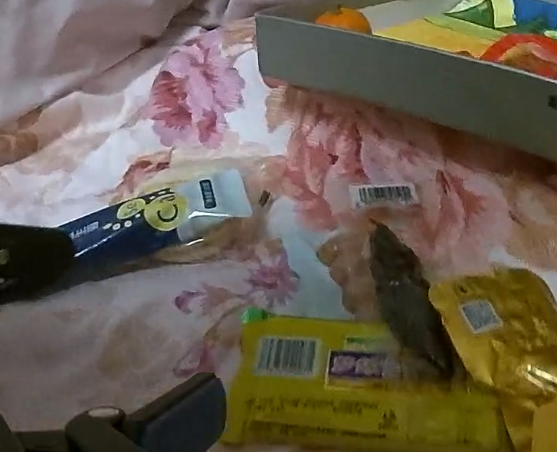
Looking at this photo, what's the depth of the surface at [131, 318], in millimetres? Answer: 256
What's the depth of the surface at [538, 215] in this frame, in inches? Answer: 9.7
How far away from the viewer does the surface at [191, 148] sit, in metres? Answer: 0.373
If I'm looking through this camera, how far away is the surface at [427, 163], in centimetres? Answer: 28.2
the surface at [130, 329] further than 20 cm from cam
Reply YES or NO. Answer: YES
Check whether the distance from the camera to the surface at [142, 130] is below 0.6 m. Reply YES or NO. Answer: YES
